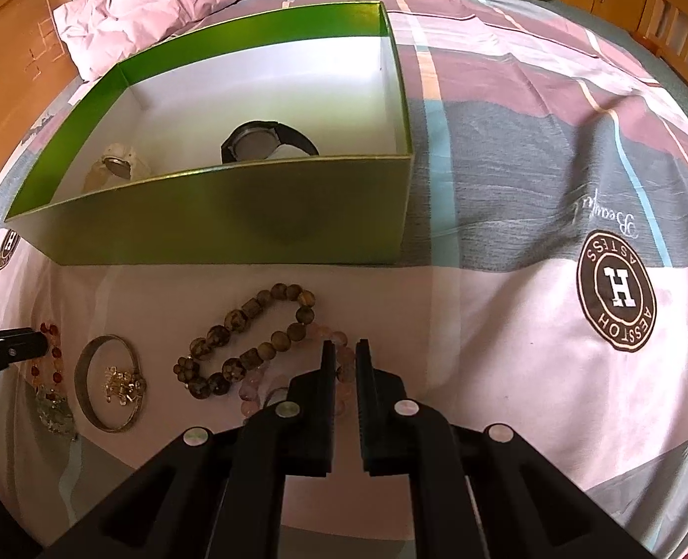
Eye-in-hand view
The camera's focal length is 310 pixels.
> Depth ordering question: the black watch at (x=265, y=140) in front of the green box at (x=213, y=211) relative to the camera? True or false?
false
> For this image, determine the depth of point (x=500, y=419). [centimeters]
11.5 cm
> Distance from camera: which is greater, the patterned bedsheet at (x=526, y=296) or the white watch at (x=116, y=167)?
the white watch
> Farther one, point (x=363, y=135) or point (x=500, y=301)?
point (x=363, y=135)
> Calculate the distance from the black watch at (x=265, y=140) to the green box at (x=213, y=211). [centimeters]
7.5 cm
> What distance is there between the white watch at (x=116, y=167) and point (x=257, y=313) (centimeters)?
16.9 cm
> Please give distance of the patterned bedsheet at (x=526, y=296) from point (x=478, y=70). [centimeters]
24.1 cm
